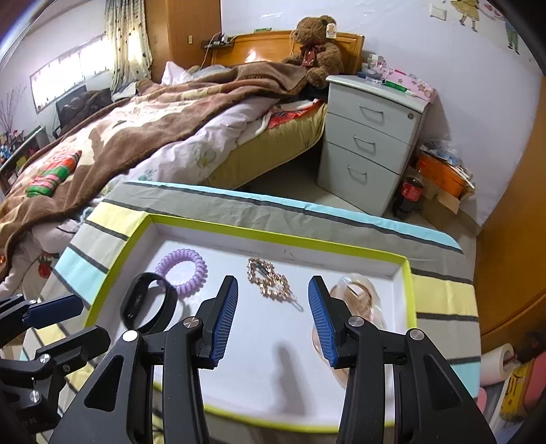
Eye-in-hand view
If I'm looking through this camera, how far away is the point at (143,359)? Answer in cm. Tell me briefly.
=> The distance between the lens and the point at (143,359) is 6 centimeters.
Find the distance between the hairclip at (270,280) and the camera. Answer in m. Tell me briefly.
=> The depth of the hairclip at (270,280) is 0.19 meters.
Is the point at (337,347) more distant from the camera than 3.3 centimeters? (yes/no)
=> yes
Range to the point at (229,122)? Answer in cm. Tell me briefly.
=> The point at (229,122) appears at a camera distance of 56 centimeters.
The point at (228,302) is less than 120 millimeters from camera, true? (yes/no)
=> yes
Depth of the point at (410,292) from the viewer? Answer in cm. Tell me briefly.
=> The point at (410,292) has a depth from the camera of 15 centimeters.
